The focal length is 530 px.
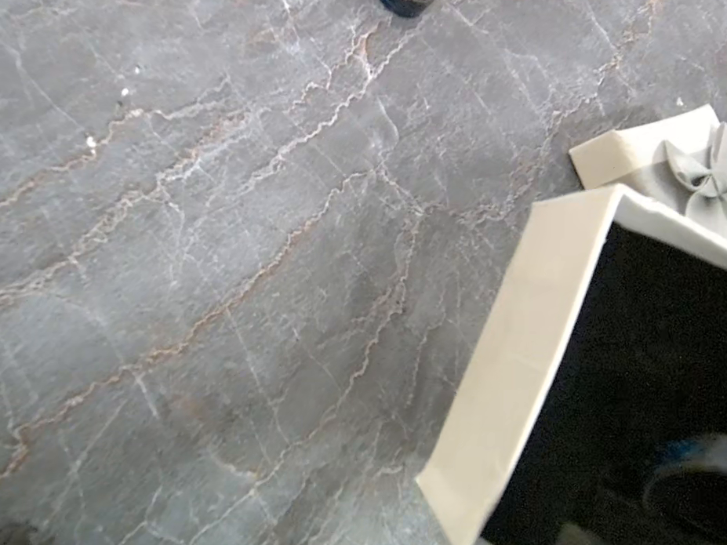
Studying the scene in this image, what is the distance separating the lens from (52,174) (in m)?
0.107

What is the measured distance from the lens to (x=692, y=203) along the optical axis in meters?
0.201

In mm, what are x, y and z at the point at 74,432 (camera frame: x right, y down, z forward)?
(-58, 30, 100)

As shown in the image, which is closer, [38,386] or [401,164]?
[38,386]

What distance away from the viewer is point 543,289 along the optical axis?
0.110m

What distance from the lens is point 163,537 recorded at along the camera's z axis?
10.6 cm

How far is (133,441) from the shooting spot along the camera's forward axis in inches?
4.18

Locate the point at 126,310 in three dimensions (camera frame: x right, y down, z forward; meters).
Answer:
(-0.052, 0.008, 0.111)

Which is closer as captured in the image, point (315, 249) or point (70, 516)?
point (70, 516)

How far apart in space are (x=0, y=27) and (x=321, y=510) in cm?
12.8

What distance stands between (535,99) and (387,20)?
67 mm

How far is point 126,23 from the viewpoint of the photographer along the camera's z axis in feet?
0.405

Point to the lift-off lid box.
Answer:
(495, 373)

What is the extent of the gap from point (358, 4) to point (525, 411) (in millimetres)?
127

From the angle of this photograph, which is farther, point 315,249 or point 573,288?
point 315,249

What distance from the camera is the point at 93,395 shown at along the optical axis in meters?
0.104

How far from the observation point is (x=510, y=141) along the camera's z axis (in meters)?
0.194

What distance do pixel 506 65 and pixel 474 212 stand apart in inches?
2.43
